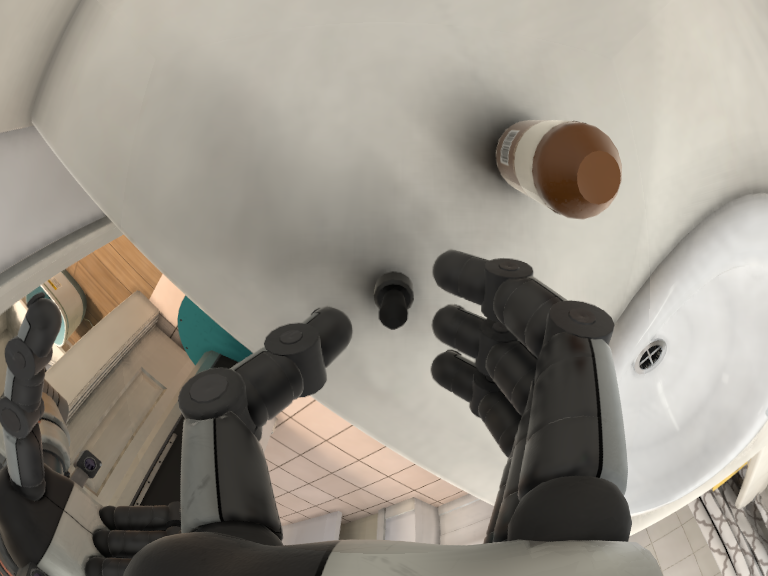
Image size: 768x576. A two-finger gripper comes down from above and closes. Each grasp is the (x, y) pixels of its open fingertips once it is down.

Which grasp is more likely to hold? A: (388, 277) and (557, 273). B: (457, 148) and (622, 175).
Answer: B

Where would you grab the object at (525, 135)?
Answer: [[519, 255], [573, 67]]

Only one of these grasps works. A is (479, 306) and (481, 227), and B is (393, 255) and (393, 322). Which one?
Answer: B

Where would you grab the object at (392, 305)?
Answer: [[387, 242], [400, 333]]

